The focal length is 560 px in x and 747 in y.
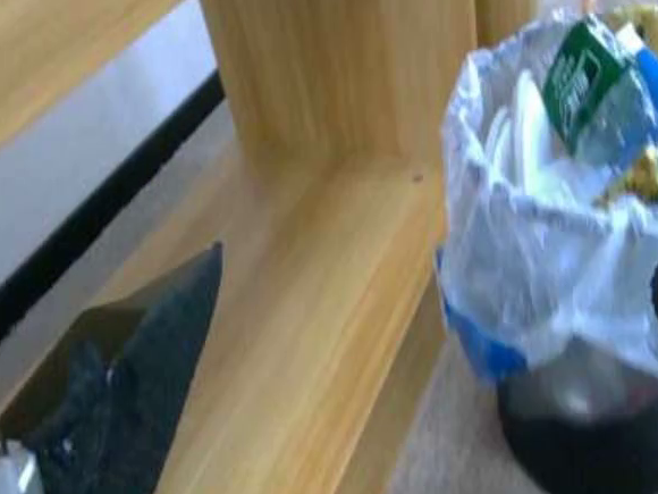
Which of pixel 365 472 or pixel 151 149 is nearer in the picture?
pixel 365 472

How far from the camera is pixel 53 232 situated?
91.2 cm

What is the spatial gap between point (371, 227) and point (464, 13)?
0.204 meters

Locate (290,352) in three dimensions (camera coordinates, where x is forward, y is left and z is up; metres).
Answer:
(0.563, 0.036, -0.080)

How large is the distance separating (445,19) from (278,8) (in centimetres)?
22.1

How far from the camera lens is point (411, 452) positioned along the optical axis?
0.589m

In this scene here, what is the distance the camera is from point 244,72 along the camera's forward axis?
0.790m

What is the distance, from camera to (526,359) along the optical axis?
36.2 cm

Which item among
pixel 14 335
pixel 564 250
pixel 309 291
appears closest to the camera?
pixel 564 250

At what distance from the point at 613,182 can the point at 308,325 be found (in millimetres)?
312

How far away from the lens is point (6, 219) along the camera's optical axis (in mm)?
857

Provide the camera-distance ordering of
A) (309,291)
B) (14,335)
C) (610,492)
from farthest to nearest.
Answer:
(14,335) > (309,291) > (610,492)

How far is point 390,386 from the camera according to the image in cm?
53.5

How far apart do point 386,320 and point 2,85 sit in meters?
0.396

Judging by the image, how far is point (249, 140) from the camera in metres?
0.854

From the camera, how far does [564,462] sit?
49.4 centimetres

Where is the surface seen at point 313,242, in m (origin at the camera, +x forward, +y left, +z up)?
(0.657, 0.016, 0.003)

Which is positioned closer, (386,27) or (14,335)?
(386,27)

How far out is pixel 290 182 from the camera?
2.475 feet

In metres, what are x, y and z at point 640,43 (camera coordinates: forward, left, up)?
(0.405, -0.241, 0.118)

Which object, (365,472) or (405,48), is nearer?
(365,472)

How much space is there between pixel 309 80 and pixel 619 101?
16.77 inches

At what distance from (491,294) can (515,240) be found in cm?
3.7
